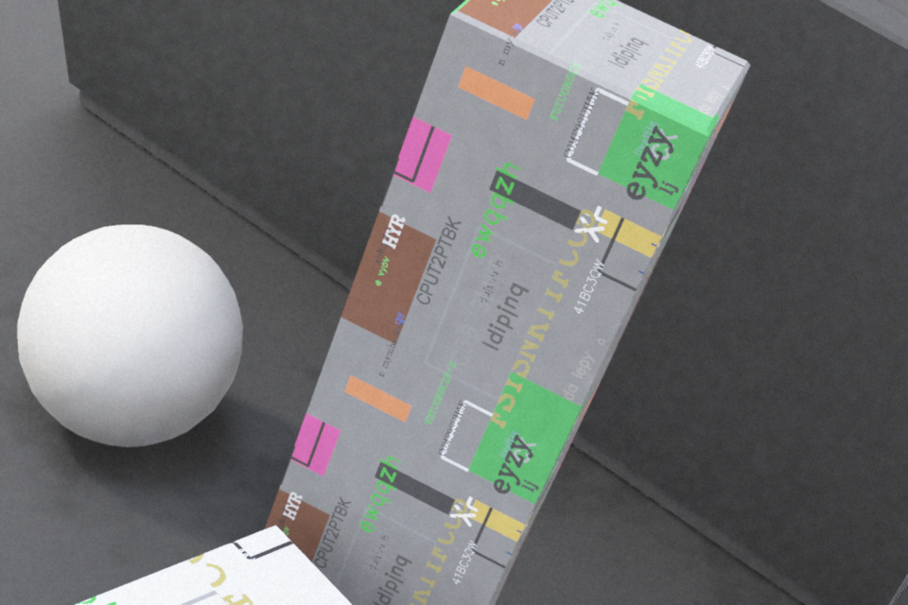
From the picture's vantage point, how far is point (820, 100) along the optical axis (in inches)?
14.35

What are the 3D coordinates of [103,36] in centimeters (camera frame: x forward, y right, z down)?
(54.2, -11.0, -8.4)

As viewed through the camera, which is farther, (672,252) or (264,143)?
(264,143)

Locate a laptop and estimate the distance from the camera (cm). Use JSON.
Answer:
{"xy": [734, 301], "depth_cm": 42.4}

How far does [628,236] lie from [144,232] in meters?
0.18

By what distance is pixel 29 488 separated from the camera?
0.43 m

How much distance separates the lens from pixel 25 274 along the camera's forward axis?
0.50 metres

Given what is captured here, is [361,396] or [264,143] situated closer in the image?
[361,396]

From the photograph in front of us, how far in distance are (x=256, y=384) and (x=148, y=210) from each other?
0.09 meters

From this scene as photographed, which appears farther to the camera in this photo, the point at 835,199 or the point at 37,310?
the point at 37,310

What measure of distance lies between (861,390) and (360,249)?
17.0 cm

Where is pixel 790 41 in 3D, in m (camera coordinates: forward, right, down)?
(0.359, 0.070, -0.055)

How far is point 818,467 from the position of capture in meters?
0.45

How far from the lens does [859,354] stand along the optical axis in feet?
1.34

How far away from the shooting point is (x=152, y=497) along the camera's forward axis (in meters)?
0.44

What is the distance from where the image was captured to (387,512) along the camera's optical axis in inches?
13.24

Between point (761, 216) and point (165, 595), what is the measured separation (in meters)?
0.17

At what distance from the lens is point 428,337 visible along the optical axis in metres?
0.32
